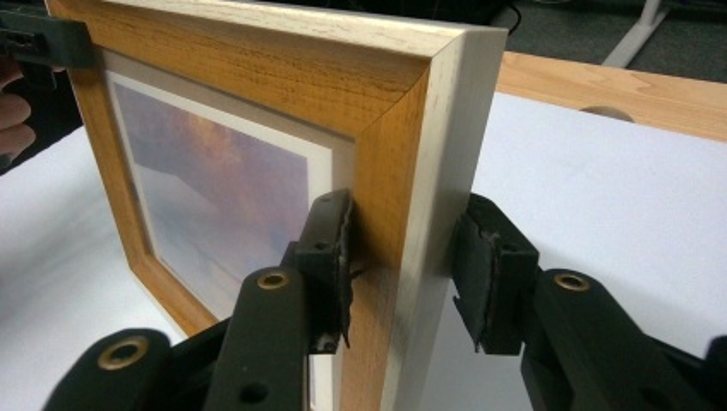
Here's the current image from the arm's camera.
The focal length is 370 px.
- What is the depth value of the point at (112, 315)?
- 281 millimetres
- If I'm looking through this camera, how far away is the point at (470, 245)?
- 84 millimetres
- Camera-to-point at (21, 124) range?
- 253 millimetres
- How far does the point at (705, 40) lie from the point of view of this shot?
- 1247 millimetres
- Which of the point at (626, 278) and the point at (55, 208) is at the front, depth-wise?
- the point at (626, 278)
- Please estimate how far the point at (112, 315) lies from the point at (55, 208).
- 194 millimetres
